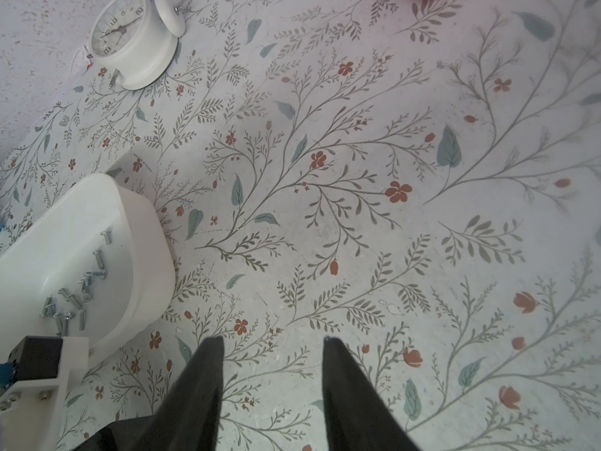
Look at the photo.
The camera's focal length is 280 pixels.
left or right of the jaws: the box located at (133, 229)
[A] right
[B] left
B
if the hand moves 12 centimeters straight ahead, does it still fall short of the box located at (133, 229)
[A] Yes
[B] No
A
